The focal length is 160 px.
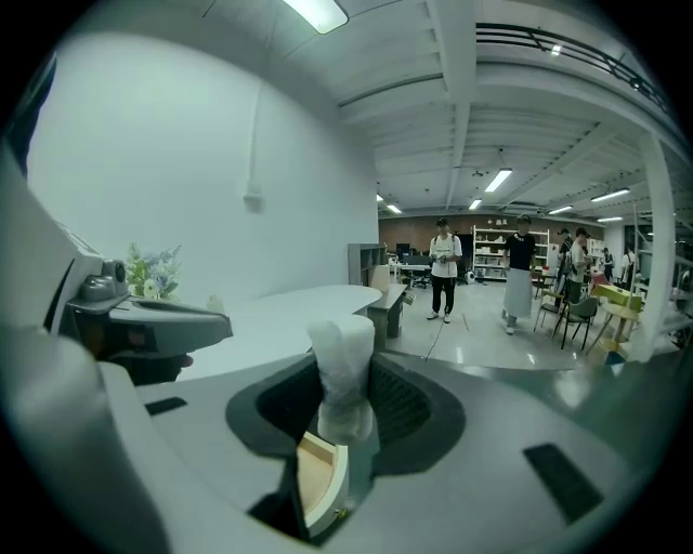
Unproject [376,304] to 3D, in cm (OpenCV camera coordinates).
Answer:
(30.1, 30.4, 159.9)

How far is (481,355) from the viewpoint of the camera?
144.6 cm

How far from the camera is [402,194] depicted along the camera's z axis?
161.96 inches

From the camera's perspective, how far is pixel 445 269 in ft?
7.438

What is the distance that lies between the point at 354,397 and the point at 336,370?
3.0cm

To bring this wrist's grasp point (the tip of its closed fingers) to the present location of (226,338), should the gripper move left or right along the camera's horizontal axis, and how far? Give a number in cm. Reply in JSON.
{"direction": "left", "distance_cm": 36.8}

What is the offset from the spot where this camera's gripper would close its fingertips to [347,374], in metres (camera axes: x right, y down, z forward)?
(0.008, 0.008, -0.016)

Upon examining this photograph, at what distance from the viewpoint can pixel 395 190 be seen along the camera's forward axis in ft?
12.879

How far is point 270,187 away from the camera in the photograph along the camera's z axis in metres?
0.822

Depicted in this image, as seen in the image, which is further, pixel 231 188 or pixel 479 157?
pixel 479 157

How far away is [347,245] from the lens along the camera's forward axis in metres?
1.597

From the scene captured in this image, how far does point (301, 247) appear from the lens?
1.080 m

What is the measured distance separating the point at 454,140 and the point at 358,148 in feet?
4.633

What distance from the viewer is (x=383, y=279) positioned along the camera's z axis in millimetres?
2010

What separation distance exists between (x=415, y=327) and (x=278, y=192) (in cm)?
240.2

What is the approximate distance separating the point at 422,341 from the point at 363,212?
179.6 cm

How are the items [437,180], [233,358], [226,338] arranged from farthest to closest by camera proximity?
[437,180] → [226,338] → [233,358]

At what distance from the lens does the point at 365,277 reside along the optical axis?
1792 millimetres

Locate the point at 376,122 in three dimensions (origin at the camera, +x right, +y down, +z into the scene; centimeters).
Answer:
(38.6, -193.9, 163.1)

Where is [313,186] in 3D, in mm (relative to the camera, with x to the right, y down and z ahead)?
(-244, -655, 1127)

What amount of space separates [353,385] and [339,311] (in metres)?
0.573

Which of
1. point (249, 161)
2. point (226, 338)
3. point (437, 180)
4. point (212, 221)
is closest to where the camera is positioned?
point (226, 338)

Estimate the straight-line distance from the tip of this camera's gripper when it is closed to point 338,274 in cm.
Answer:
138.3

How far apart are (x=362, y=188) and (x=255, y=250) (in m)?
1.522

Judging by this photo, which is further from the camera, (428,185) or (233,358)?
(428,185)

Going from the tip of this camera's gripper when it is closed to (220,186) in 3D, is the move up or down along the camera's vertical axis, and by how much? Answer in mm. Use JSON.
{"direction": "up", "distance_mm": 452}
